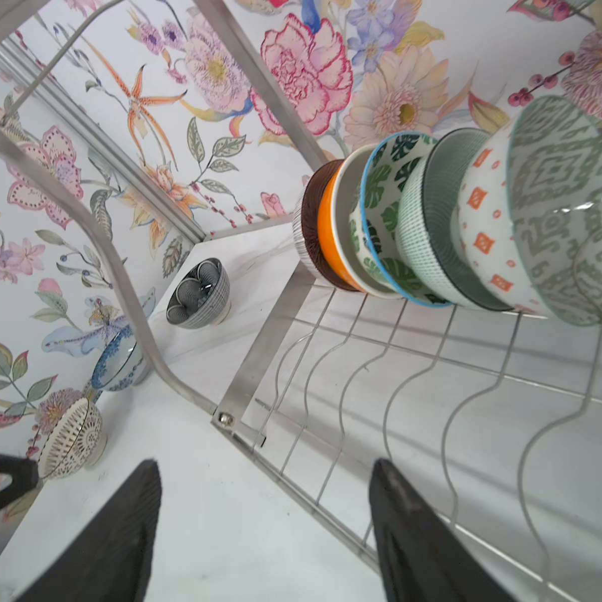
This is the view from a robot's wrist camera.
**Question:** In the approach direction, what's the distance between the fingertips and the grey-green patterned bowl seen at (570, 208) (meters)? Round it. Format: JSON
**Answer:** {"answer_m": 0.15}

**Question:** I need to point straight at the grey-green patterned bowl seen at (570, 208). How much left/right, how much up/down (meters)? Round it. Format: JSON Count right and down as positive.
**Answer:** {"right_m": 0.21, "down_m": -0.03}

